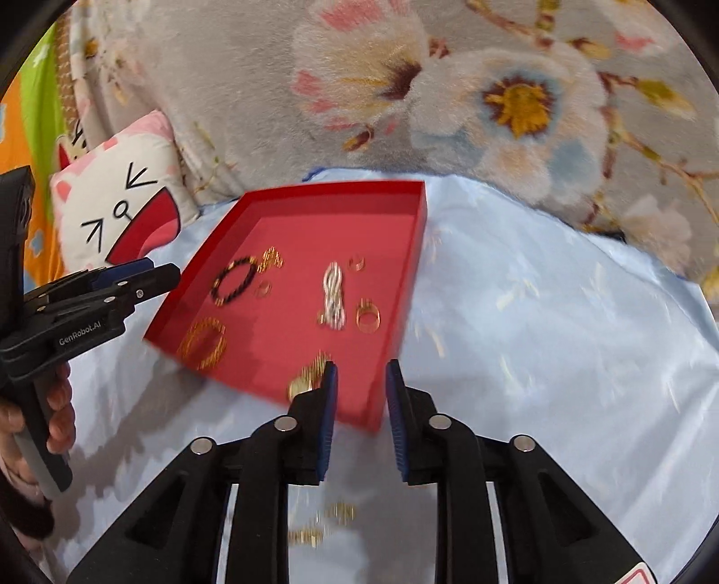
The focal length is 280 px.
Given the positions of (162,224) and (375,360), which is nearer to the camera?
(375,360)

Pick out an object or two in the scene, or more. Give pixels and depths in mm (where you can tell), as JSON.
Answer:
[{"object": "red tray", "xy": [407, 288]}, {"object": "blue cloth", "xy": [562, 337], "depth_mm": 183}]

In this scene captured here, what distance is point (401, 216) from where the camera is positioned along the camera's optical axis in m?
0.31

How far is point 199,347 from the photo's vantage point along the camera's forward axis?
0.845 feet

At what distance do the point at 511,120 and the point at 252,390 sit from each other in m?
0.35

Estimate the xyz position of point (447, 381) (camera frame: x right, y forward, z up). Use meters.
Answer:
(0.065, 0.197, -0.060)

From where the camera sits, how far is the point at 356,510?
0.476 feet

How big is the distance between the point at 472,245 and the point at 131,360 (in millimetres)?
422

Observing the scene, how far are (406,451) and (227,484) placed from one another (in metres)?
0.05

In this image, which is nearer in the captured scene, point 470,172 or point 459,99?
point 459,99

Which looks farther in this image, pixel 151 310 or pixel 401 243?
pixel 151 310

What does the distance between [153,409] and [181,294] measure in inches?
5.17

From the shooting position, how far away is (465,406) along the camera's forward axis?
18.1 cm

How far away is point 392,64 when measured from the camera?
0.655ft

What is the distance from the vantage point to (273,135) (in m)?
0.34

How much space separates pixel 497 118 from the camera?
0.20 m

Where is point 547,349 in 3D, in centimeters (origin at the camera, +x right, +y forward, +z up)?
(14.8, 18.4, -3.8)

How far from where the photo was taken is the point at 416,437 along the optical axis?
0.244 ft
